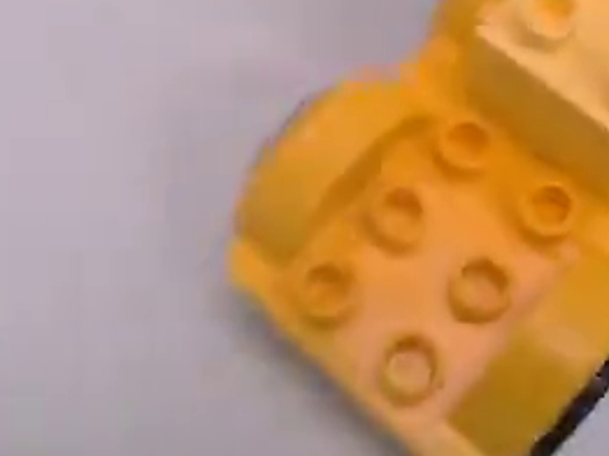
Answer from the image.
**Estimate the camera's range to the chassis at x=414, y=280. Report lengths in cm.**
About 13.9 cm from the camera.

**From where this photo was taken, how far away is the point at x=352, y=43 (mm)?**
About 178 mm.

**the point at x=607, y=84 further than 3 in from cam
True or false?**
True.

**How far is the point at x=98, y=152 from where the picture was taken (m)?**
0.172 m, roughly.

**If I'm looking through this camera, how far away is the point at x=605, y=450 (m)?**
Estimated at 0.151 m.

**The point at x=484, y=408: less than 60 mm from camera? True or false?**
False.

